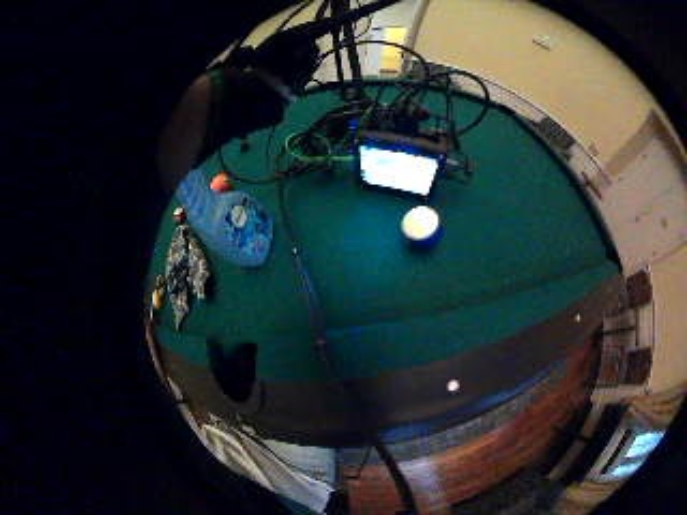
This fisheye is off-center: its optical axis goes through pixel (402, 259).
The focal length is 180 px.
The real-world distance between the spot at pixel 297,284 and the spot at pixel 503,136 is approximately 64 centimeters.
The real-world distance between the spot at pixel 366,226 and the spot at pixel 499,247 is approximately 21 centimeters.
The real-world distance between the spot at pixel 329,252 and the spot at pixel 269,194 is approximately 19 centimeters.
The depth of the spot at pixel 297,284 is 21 centimeters.
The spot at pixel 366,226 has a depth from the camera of 24 centimeters.
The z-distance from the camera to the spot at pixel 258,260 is 20 centimeters.
